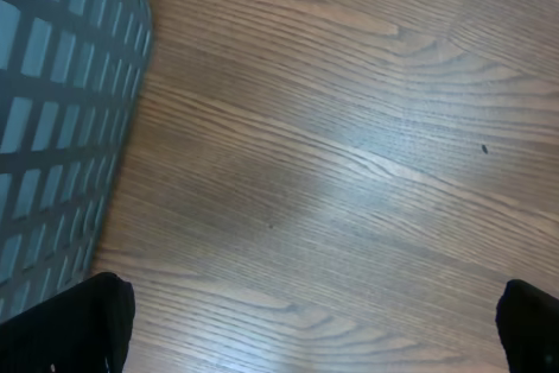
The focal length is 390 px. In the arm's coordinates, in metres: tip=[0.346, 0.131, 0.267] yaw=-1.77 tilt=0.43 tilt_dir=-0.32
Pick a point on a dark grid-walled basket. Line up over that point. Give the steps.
Dark grid-walled basket: at (43, 35)
Where the gripper would land: (294, 186)
Gap right in the image ≈ -0.123 m
Gap up in the image ≈ 0.089 m
Image right, in the arm's axes = (cos(yaw), sin(yaw)) = (cos(-1.77), sin(-1.77)) = (-0.198, -0.980)
Image up, in the arm's axes = (-sin(yaw), cos(yaw)) = (0.980, -0.198)
Move = gap right · image right + gap up · image up = -0.123 · (-0.198, -0.980) + 0.089 · (0.980, -0.198) = (0.112, 0.103) m
New position = tip + move = (0.346, 0.131) + (0.112, 0.103) = (0.458, 0.234) m
Length of the move = √(0.112² + 0.103²) = 0.152 m
Lined up already (within 0.02 m)? 0.152 ≥ 0.02, so no
